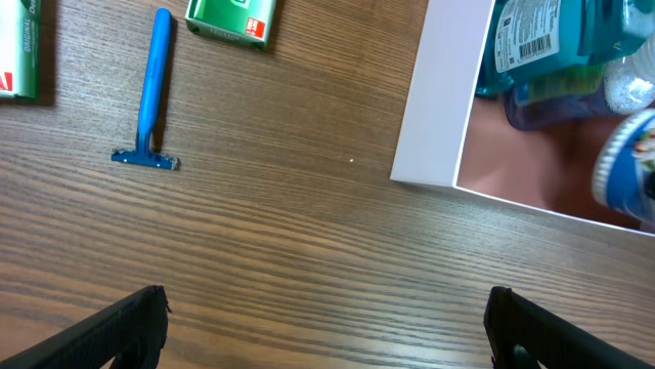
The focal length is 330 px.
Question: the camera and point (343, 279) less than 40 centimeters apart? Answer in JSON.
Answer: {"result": true}

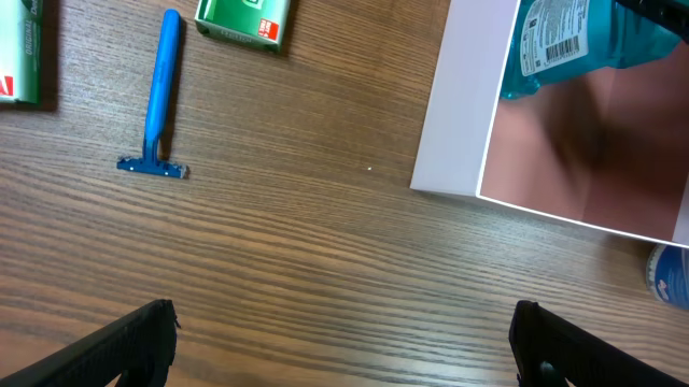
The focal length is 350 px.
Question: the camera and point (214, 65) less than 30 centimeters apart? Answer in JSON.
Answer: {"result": true}

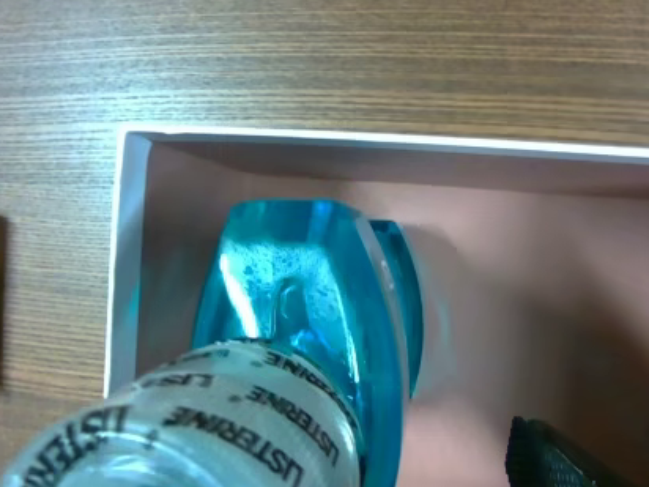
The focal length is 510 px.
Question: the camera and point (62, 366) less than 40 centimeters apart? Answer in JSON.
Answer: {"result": true}

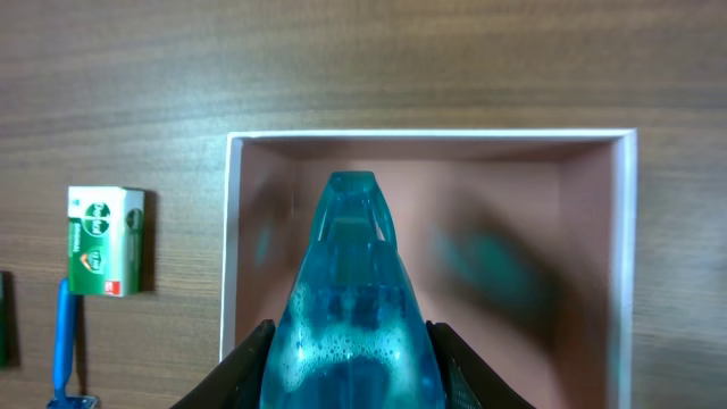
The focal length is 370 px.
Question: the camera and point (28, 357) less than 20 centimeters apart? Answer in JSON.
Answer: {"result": false}

